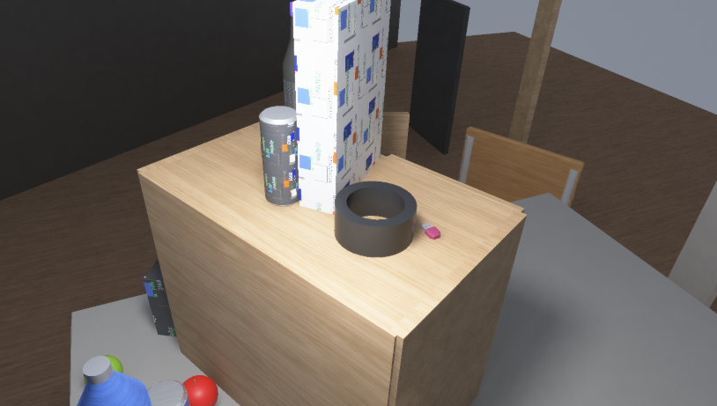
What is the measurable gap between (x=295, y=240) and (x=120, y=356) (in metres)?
0.579

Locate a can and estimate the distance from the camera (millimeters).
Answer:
[280,155], 668 millimeters

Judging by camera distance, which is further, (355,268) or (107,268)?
(107,268)

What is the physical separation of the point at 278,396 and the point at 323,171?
1.220 ft

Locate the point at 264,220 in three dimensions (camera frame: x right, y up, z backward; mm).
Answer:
(-128, -24, -689)

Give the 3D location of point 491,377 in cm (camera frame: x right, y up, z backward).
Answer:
(26.3, -34.4, -98.8)

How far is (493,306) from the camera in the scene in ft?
2.565

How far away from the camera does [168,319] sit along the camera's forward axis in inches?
39.97

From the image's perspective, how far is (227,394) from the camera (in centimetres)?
93.4

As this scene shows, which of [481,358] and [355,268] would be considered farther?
[481,358]

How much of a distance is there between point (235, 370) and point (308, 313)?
31.7 cm

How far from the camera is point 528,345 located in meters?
1.058

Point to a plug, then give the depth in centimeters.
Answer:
(431, 231), 66.8 centimeters

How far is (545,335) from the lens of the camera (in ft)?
3.555

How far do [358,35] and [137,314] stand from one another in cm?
80.4

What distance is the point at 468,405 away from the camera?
0.923 m

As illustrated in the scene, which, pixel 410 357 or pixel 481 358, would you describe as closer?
pixel 410 357

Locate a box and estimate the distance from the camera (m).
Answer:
[338, 90], 0.608 m

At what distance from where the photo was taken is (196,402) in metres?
0.863

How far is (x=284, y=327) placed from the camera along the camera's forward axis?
2.220 ft
